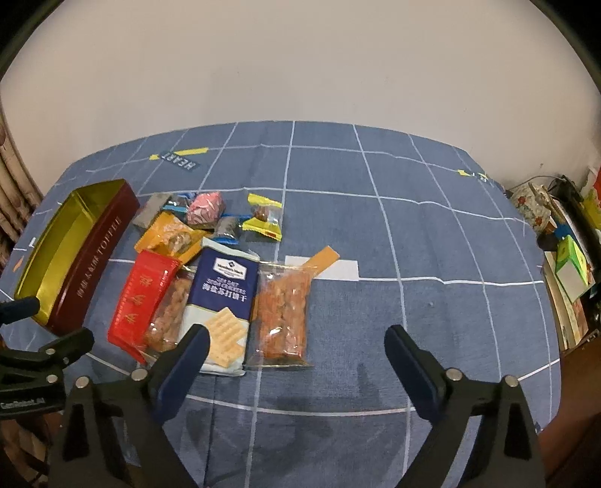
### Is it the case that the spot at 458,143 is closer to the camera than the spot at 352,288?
no

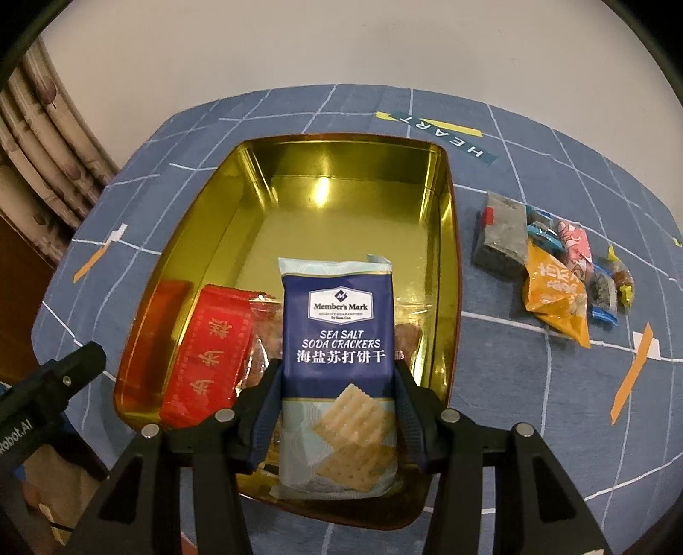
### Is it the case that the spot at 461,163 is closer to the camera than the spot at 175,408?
no

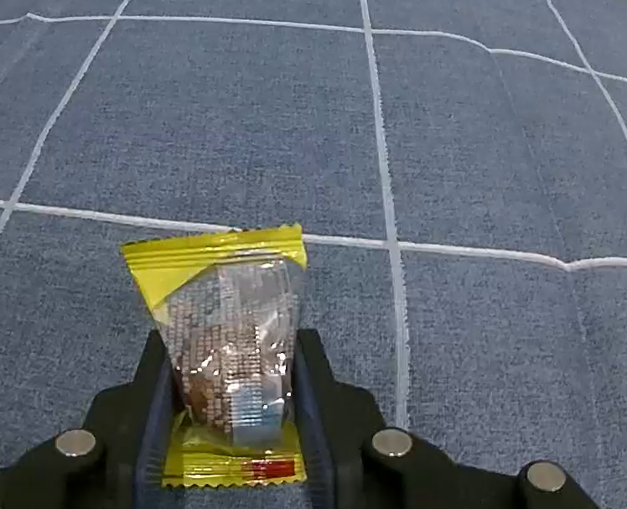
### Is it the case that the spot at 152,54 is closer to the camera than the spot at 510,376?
no

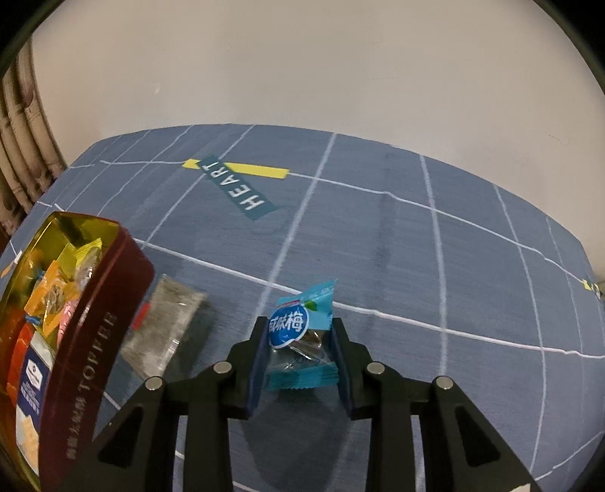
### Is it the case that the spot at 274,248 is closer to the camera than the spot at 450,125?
yes

